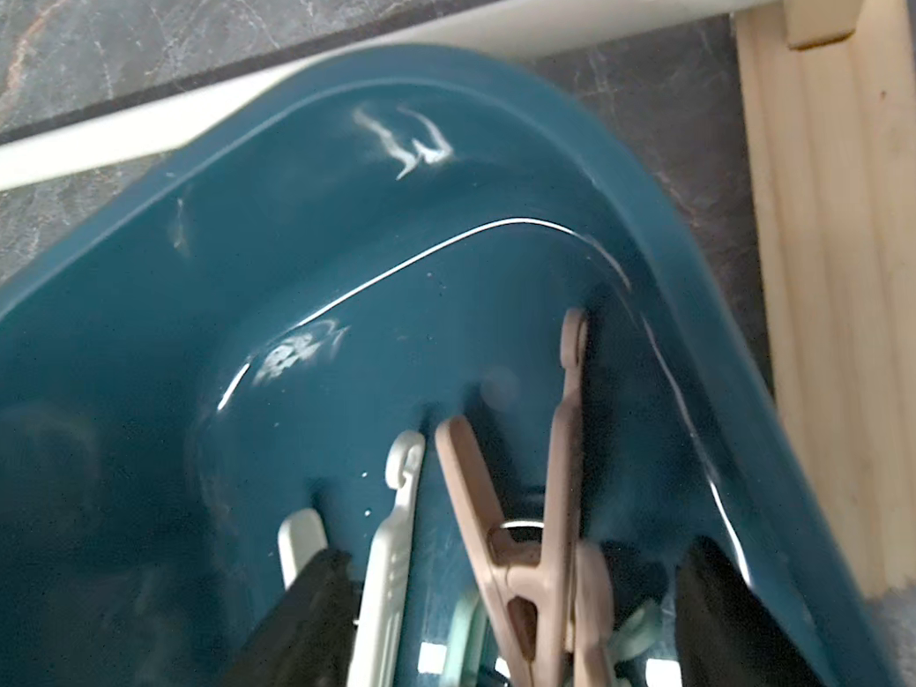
(1) How far ahead along the tool axis is the clothespin at x=524, y=573 from the TCP?
Solution: 2.5 centimeters
(2) Is the robot's tool lined up with the clothespin at x=524, y=573, allowing 1.2 centimeters of error? Return a boolean.
Solution: False
